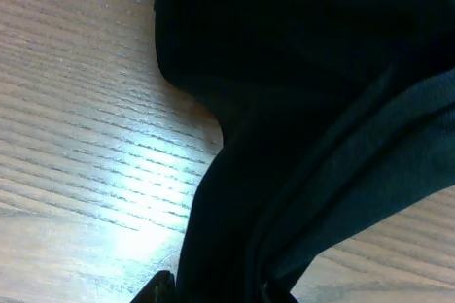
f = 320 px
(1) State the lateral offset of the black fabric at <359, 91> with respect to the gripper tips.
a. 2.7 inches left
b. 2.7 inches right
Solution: b.
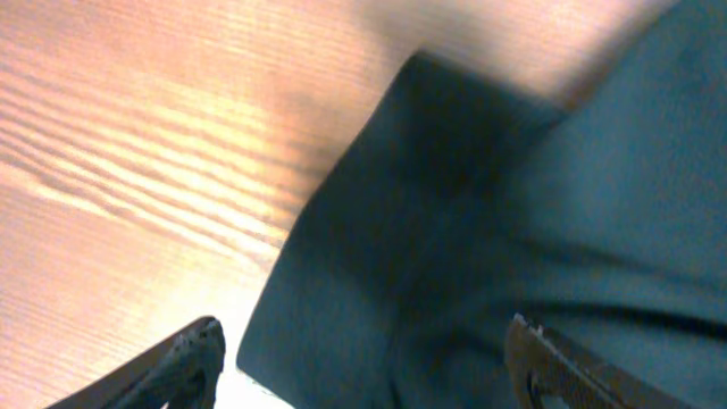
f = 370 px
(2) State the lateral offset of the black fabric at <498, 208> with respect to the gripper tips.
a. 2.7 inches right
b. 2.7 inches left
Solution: a.
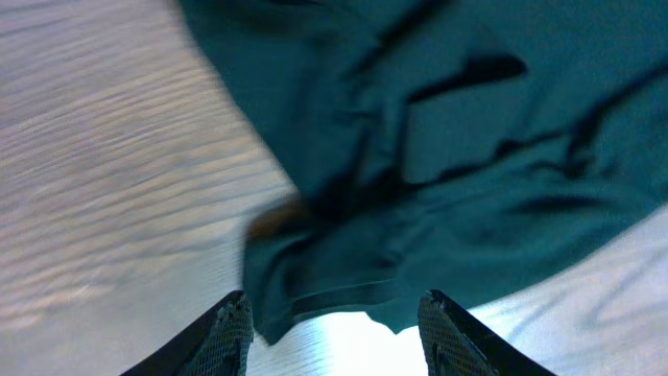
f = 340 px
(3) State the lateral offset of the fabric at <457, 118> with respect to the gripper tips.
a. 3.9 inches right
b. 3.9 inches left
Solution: a.
